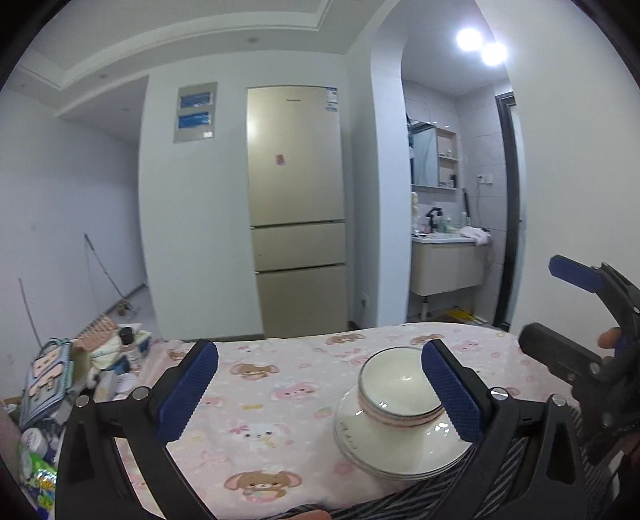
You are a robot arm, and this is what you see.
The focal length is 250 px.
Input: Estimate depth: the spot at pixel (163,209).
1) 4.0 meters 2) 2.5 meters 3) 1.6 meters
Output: 3) 1.6 meters
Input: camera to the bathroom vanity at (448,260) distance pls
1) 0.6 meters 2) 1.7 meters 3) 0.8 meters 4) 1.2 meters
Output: 2) 1.7 meters
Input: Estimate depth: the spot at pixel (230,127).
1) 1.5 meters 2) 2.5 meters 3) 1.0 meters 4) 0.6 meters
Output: 1) 1.5 meters
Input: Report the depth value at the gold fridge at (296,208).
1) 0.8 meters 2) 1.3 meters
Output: 2) 1.3 meters
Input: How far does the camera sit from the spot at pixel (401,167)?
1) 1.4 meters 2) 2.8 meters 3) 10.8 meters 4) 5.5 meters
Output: 1) 1.4 meters
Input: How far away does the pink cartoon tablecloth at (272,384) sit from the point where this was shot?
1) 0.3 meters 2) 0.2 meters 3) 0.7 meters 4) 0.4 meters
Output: 4) 0.4 meters
